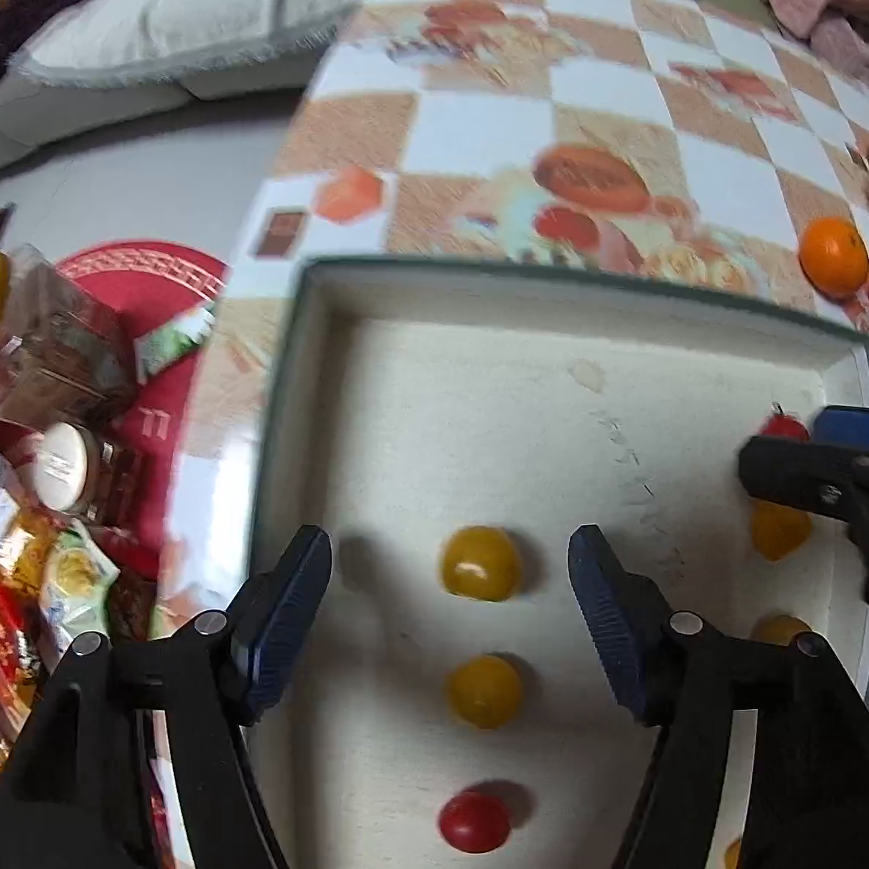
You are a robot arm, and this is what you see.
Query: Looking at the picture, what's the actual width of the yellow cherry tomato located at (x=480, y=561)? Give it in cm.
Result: 2.1 cm
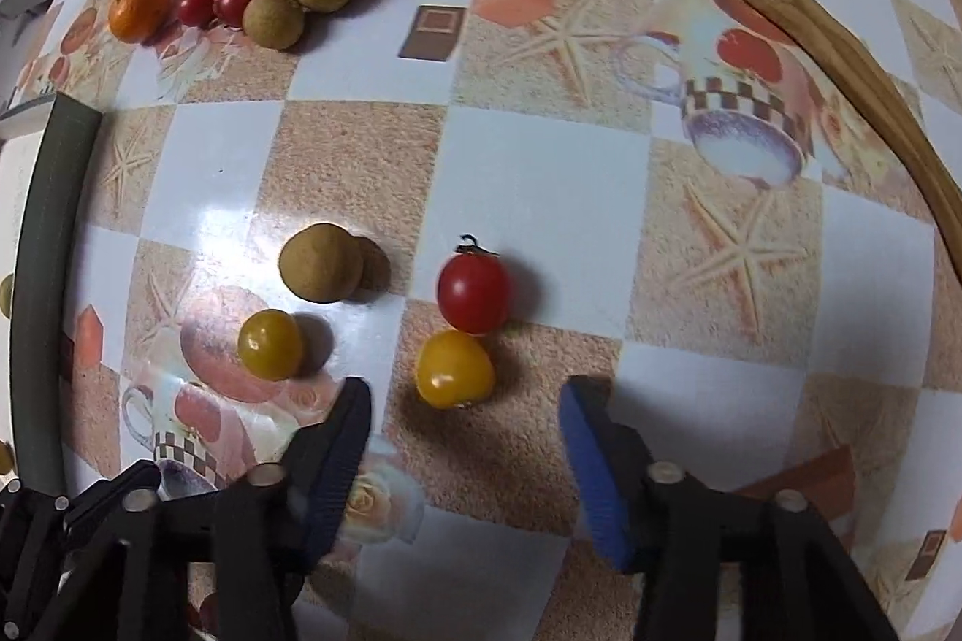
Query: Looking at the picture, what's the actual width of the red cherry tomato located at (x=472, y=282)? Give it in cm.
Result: 2.0 cm
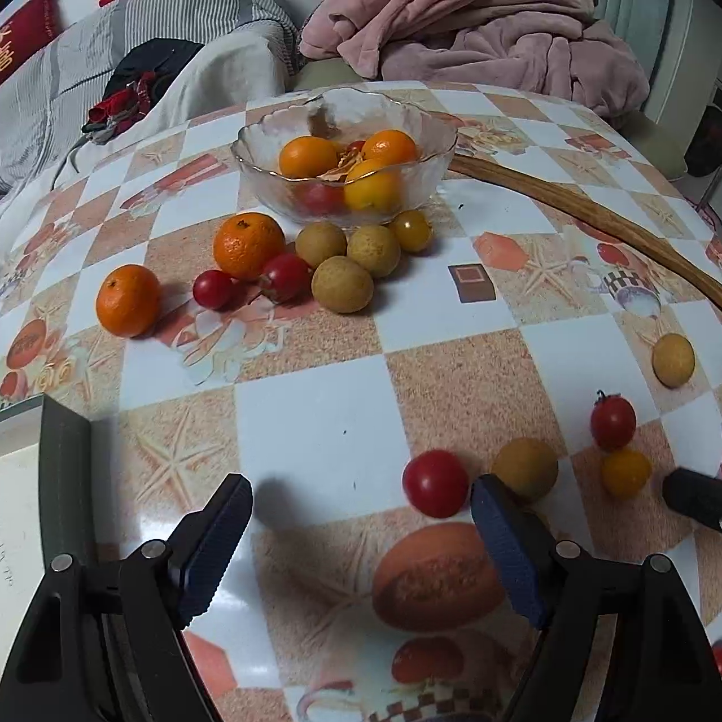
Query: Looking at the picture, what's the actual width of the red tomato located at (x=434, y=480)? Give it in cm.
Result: 2.1 cm
